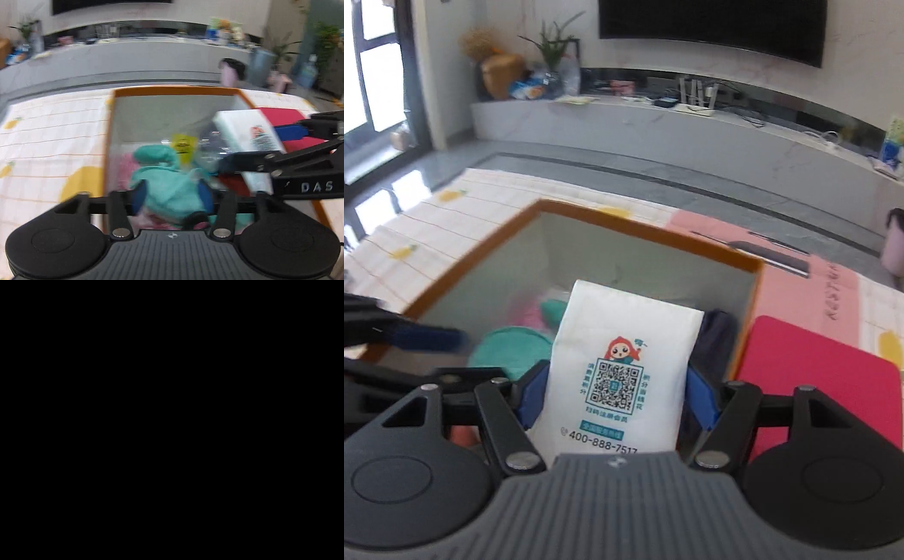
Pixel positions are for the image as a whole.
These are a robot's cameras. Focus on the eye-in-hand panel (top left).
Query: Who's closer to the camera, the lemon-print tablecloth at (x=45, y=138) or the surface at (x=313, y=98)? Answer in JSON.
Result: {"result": "lemon-print tablecloth at (x=45, y=138)"}
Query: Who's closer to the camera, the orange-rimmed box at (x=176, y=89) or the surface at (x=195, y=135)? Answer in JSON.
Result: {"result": "orange-rimmed box at (x=176, y=89)"}
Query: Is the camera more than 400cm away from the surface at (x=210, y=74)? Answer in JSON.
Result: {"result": false}
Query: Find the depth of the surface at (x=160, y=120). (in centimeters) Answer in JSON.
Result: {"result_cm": 29.7}
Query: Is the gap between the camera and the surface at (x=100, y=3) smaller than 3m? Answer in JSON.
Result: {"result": true}
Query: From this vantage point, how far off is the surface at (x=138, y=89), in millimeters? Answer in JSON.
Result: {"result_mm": 250}
